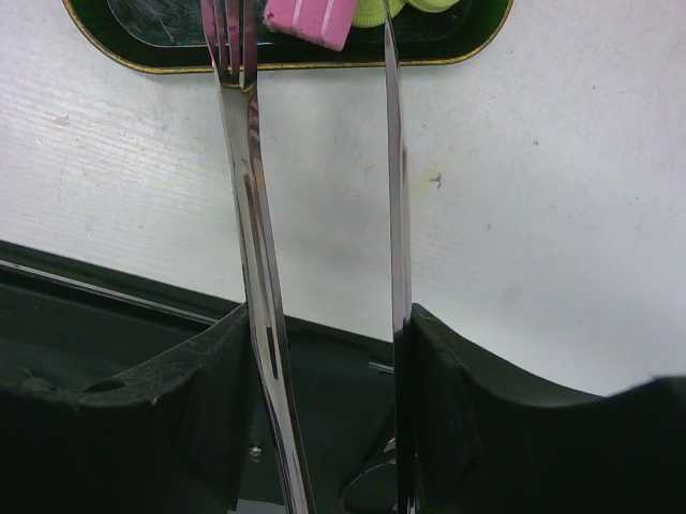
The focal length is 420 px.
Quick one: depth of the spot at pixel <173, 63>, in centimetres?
17 cm.

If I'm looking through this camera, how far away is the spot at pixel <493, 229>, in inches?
10 in.

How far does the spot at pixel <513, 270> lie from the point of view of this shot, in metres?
0.27 m.

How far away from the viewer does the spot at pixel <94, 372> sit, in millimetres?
246 mm.

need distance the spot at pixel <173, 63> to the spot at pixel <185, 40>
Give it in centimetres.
2 cm.

